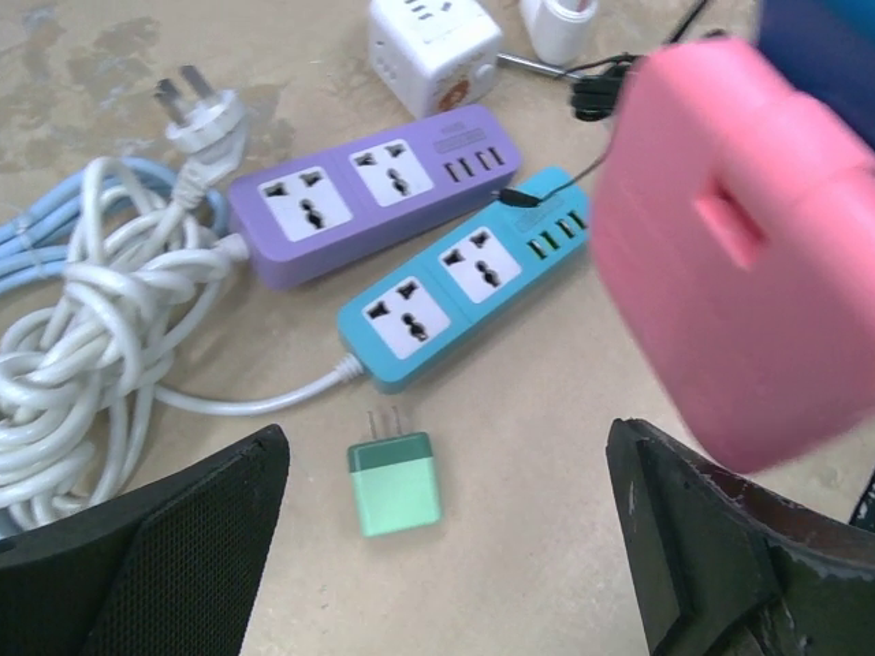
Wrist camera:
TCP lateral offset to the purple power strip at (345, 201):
0.063 m left.
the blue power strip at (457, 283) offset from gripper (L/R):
0.008 m left.
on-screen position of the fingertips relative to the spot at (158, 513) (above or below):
Above.
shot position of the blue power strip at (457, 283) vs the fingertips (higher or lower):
Higher.
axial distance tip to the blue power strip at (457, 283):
0.147 m.
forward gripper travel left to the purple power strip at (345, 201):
0.162 m.
